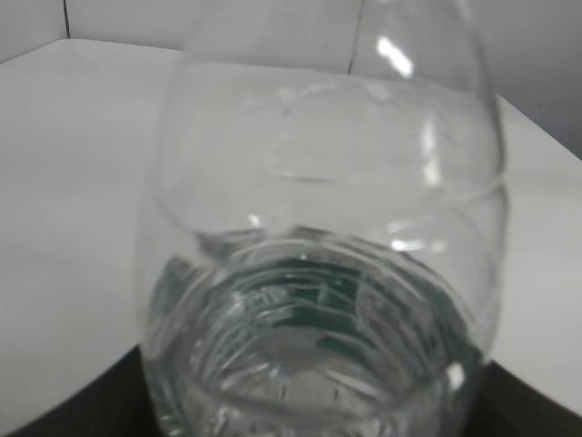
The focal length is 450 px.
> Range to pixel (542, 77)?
24.9 inches
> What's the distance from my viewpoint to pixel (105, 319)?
8.1 inches
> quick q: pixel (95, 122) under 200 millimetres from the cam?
no
